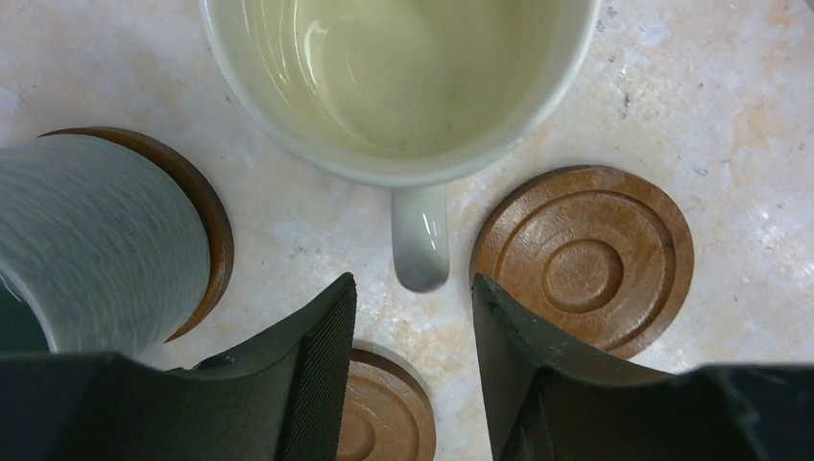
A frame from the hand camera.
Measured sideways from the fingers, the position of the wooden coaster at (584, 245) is 8 centimetres to the right.
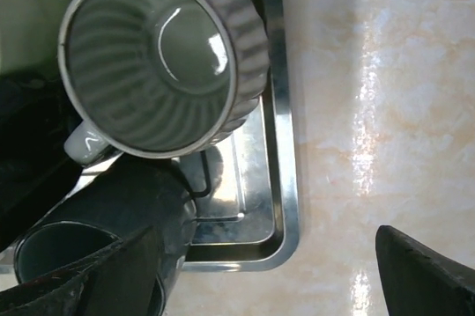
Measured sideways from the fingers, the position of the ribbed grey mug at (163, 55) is 7 centimetres to the left.
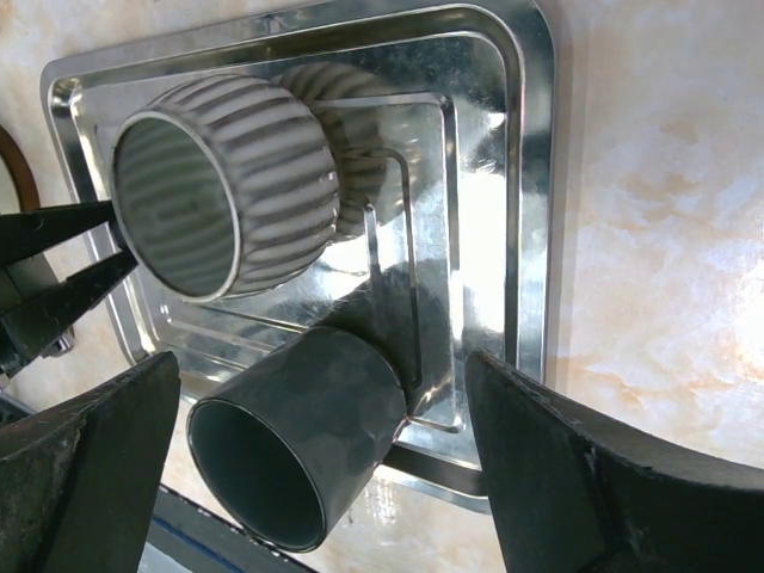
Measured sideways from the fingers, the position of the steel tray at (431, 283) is 5 centimetres to the right.
